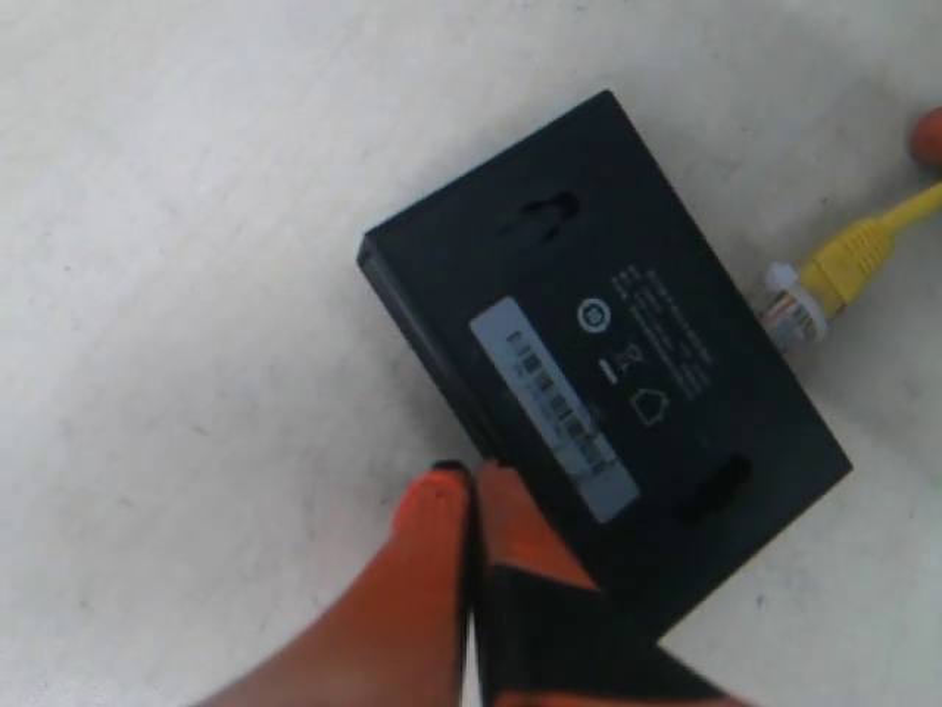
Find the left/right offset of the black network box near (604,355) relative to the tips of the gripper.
right 2.0 centimeters
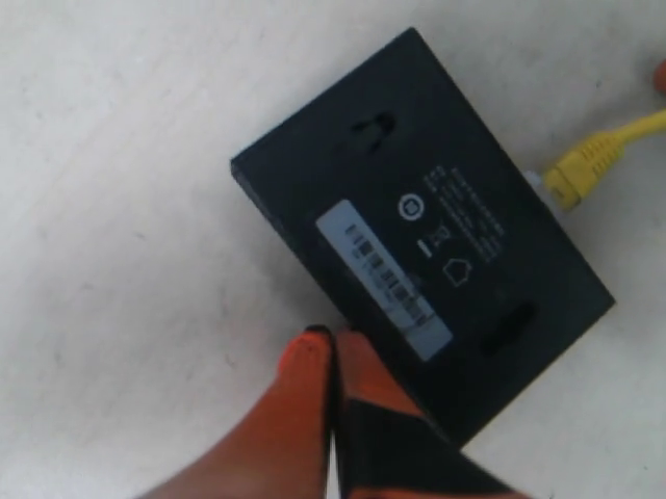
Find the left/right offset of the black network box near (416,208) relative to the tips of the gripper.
right 1.7 centimeters
